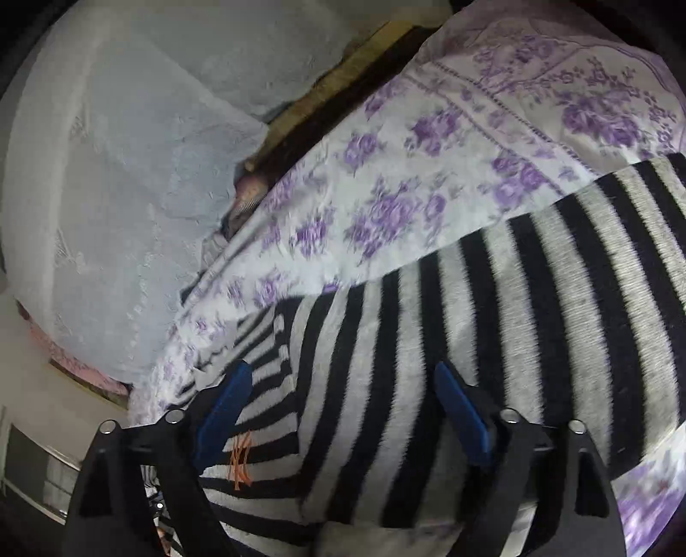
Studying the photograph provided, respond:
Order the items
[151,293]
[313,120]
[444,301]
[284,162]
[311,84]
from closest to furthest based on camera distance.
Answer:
[444,301], [311,84], [313,120], [284,162], [151,293]

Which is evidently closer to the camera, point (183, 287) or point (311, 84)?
point (311, 84)

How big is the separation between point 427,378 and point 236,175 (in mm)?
499

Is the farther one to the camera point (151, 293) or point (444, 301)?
point (151, 293)

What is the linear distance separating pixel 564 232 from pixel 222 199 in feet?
1.799

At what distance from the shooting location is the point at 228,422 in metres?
0.082

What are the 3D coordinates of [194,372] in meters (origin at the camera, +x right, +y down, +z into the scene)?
(-0.240, 0.130, 0.358)

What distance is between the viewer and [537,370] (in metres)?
0.079

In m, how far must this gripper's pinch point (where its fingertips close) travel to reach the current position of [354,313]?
0.051

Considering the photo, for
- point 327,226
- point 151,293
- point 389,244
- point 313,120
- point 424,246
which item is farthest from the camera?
point 151,293

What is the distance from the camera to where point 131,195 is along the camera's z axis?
0.441 meters

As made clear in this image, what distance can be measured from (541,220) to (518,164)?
0.049m

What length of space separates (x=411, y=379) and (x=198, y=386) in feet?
1.116

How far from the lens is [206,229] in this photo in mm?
533

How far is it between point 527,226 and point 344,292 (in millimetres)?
133

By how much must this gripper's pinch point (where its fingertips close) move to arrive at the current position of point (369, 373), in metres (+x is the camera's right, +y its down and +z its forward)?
(0.012, 0.009, 0.010)

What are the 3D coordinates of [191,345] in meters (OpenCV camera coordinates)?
(-0.309, 0.110, 0.458)

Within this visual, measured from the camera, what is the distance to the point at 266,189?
516mm

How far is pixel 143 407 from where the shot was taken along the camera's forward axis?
0.732m

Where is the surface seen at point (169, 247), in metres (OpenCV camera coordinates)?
(-0.450, -0.113, 0.563)

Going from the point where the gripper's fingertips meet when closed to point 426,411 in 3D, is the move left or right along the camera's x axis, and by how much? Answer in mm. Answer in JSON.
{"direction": "right", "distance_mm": 35}

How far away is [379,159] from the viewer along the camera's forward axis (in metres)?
0.211

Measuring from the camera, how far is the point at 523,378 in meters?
0.082

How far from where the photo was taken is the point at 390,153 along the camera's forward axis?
0.205 metres

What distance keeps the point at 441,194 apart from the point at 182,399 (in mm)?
488

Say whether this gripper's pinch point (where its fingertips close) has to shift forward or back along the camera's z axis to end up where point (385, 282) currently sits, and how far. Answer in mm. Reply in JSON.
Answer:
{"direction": "forward", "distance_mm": 41}

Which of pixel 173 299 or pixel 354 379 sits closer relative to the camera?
pixel 354 379
